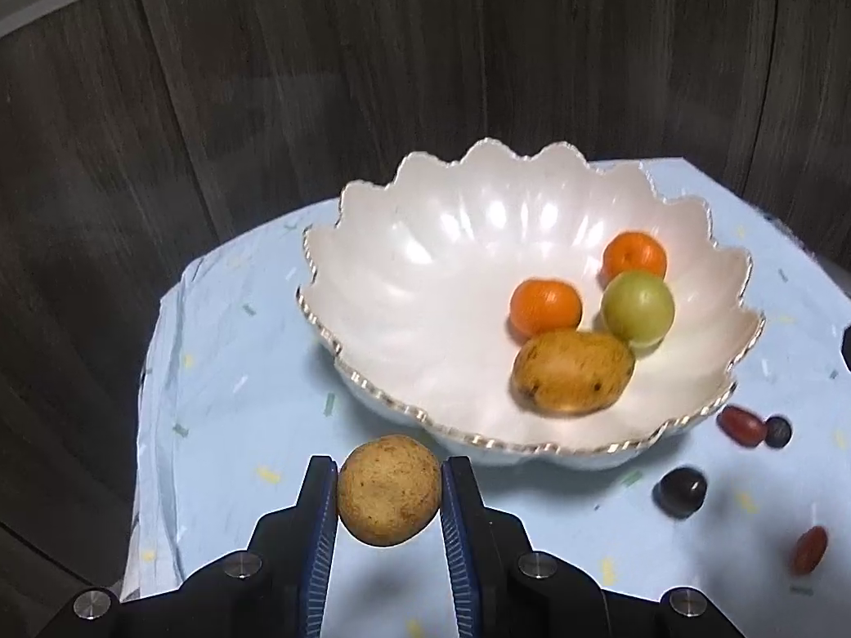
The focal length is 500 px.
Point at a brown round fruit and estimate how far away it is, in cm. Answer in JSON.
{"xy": [388, 489], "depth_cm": 11.1}
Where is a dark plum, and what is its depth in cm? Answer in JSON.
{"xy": [681, 492], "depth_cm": 21.3}
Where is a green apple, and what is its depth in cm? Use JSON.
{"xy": [638, 310], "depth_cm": 27.0}
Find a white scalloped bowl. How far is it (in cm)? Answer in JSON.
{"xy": [419, 279], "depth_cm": 36.1}
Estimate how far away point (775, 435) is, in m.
0.23
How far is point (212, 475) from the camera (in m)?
0.27
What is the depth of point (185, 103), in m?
0.39
